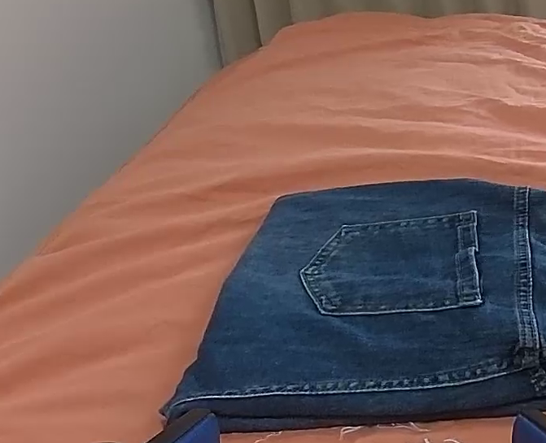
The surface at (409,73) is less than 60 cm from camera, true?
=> no
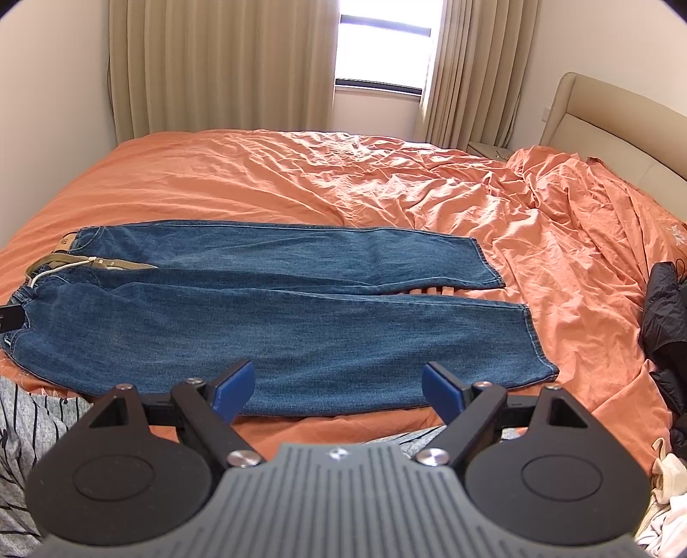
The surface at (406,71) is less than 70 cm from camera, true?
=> no
